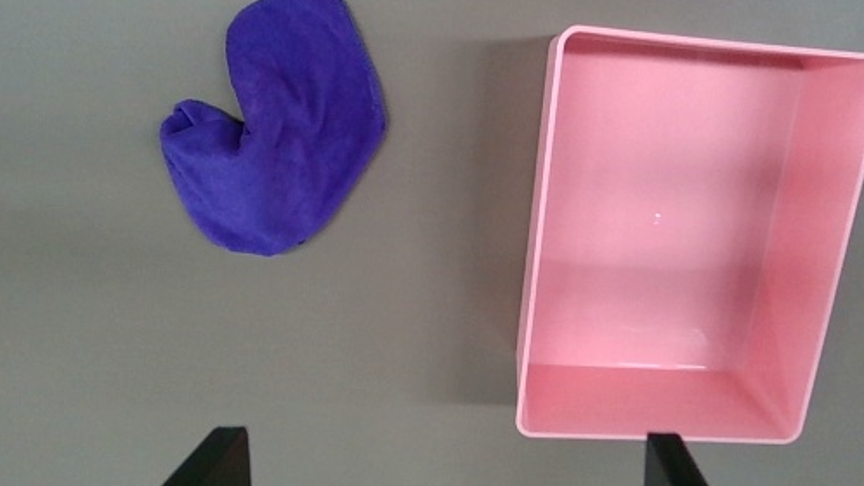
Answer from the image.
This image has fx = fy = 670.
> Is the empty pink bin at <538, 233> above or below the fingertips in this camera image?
In the camera image, the empty pink bin at <538, 233> is above the fingertips.
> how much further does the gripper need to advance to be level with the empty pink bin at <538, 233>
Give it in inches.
Around 13.1 inches forward.
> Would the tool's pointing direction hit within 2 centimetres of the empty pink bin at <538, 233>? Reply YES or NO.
NO.
